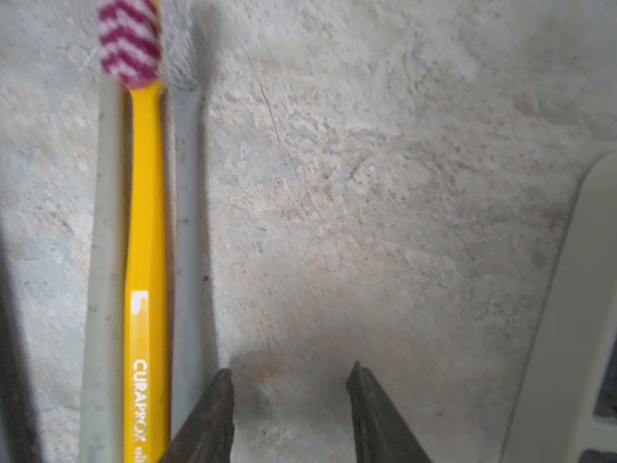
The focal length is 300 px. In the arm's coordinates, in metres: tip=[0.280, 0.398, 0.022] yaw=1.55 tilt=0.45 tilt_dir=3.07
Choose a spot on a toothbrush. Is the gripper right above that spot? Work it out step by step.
Toothbrush: pixel (128, 9)
Spot straight below the gripper: (294, 373)
Gap right in the image ~ -0.042 m
Gap up in the image ~ 0.097 m
Image right, in the arm's axes = (cos(yaw), sin(yaw)) = (cos(1.55), sin(1.55)) = (0.021, 1.000)
Image up, in the arm's axes = (-sin(yaw), cos(yaw)) = (-1.000, 0.021)
Move = gap right * image right + gap up * image up = -0.042 * (0.021, 1.000) + 0.097 * (-1.000, 0.021) = (-0.098, -0.040) m
Target = tip + move = (0.280, 0.398) + (-0.098, -0.040) = (0.182, 0.358) m
Length of the move = sqrt((-0.098)**2 + (-0.040)**2) = 0.106 m
Lined up (within 0.02 m)? 0.106 >= 0.02, so no
